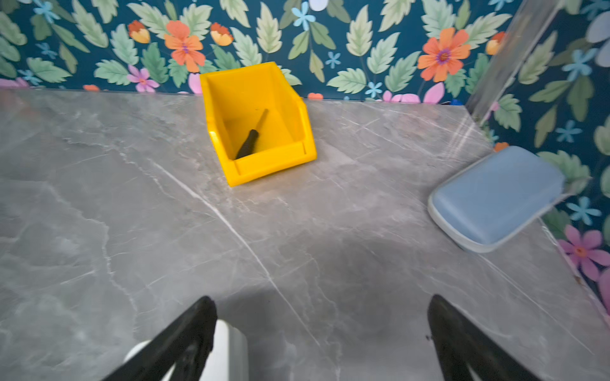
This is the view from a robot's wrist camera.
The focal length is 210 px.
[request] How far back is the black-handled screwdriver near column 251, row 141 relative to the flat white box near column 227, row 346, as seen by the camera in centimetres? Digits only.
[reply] 18.4
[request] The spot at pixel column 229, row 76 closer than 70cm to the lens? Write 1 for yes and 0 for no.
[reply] 1
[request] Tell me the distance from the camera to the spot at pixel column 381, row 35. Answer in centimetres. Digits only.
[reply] 36.7
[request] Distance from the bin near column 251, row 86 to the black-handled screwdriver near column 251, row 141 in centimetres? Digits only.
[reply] 9.4
